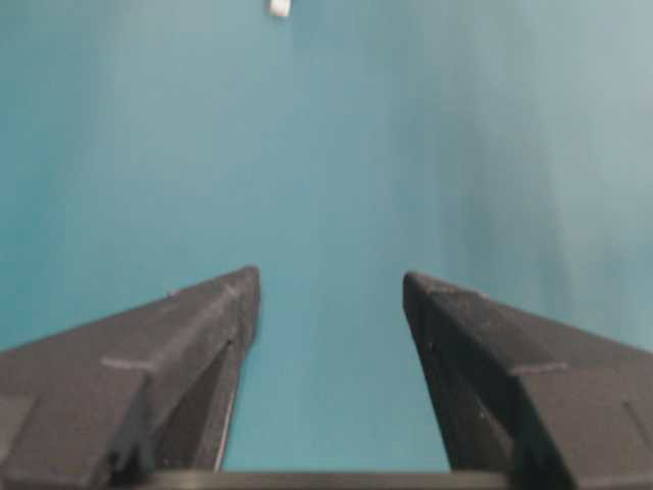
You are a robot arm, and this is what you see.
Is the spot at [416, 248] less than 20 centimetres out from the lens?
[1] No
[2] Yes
1
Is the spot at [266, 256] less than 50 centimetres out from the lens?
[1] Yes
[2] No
1
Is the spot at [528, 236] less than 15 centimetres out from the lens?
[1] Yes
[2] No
2
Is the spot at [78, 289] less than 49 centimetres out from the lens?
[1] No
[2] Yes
2
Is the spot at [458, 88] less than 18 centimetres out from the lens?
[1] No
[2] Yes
1
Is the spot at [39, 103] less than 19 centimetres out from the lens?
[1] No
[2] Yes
1
